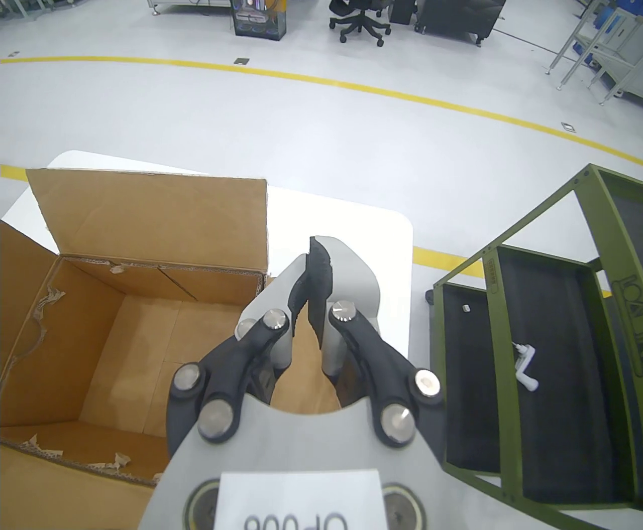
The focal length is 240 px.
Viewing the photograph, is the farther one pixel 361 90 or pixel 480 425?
pixel 361 90

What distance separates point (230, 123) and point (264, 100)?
1.137ft

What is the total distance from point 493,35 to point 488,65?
0.941 m

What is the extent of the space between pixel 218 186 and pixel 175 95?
2075 millimetres

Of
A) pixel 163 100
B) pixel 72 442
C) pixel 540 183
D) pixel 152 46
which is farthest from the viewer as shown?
pixel 152 46

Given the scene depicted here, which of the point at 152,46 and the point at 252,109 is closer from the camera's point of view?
the point at 252,109

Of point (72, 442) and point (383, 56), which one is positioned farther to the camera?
point (383, 56)

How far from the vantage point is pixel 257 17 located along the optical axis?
6.801ft

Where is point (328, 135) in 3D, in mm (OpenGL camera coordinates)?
(120, 816, -1605)

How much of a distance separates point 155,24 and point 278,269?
11.255ft

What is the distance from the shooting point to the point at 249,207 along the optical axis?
281mm

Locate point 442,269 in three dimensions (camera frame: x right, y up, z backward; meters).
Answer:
(0.665, -0.063, -1.190)

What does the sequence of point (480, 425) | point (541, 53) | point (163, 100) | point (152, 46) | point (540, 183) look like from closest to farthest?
point (480, 425) < point (540, 183) < point (163, 100) < point (152, 46) < point (541, 53)

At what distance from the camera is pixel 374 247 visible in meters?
0.527

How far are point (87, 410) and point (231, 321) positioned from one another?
0.264 m

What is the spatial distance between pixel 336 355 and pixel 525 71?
12.002ft

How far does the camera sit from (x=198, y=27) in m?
2.277

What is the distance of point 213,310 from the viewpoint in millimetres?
454

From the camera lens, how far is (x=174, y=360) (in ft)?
1.357

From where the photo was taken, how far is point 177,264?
32.5 centimetres

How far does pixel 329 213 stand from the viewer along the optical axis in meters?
0.566

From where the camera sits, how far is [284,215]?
0.561 m

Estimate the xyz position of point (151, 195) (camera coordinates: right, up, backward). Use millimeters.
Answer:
(-185, 71, -278)
